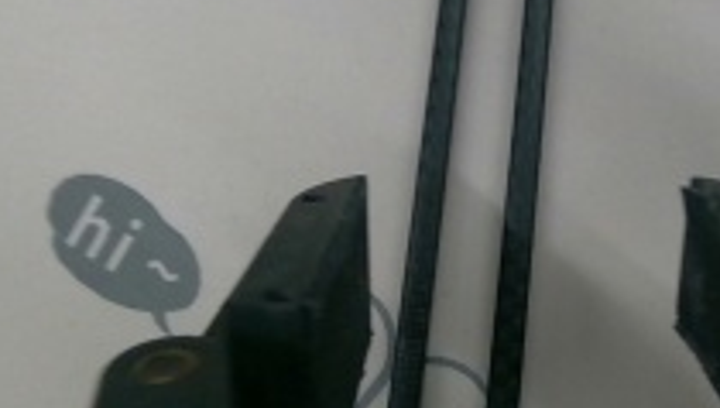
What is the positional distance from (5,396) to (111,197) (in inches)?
1.55

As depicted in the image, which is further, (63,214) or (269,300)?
(63,214)

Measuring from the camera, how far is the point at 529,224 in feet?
0.408

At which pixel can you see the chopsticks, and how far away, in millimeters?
(529, 80), 126 millimeters

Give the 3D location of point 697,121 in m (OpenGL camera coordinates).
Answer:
(0.058, 0.014, -0.121)

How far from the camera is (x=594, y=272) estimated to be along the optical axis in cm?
12.3

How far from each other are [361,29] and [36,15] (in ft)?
0.201

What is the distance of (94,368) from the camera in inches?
5.45

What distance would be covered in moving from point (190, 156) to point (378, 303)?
0.141 feet

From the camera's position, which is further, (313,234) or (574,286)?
(574,286)

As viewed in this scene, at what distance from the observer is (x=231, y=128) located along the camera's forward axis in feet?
0.451

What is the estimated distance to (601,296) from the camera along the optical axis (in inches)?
4.80

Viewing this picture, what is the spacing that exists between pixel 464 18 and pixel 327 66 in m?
0.026

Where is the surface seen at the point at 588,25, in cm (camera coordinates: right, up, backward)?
(4.0, 3.1, -12.6)

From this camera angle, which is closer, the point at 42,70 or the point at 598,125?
the point at 598,125

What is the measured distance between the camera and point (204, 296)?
136mm

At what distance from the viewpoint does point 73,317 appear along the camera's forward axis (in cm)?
14.0

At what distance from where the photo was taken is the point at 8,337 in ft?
0.467
